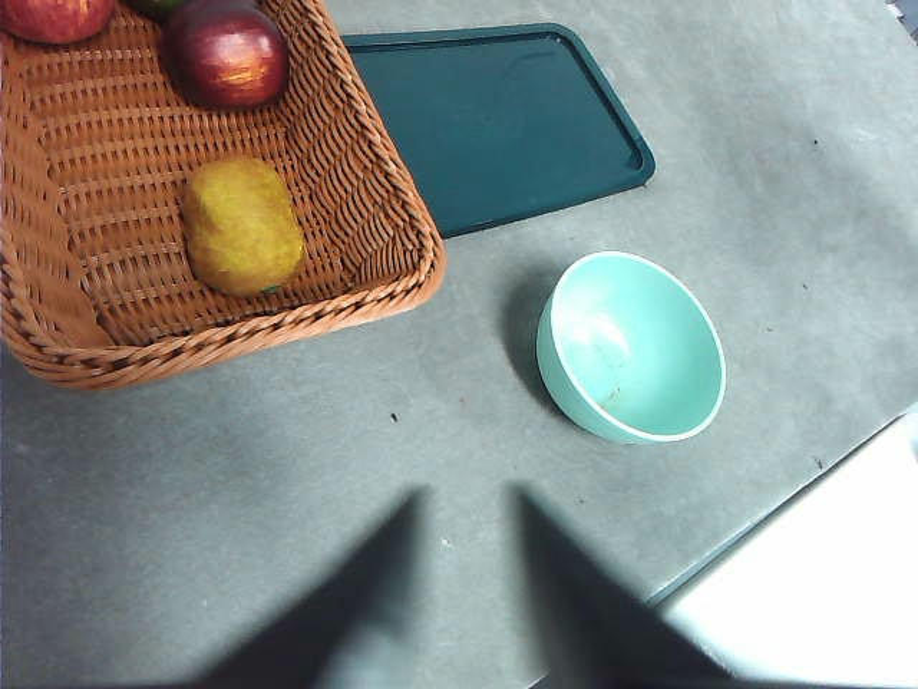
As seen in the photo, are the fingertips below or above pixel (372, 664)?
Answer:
above
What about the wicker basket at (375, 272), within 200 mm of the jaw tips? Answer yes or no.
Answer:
no
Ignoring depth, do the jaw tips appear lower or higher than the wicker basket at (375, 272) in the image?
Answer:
lower
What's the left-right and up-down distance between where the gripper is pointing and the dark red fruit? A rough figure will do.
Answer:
left by 126 mm / up by 94 mm
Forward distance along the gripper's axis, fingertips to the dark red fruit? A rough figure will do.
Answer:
about 266 mm
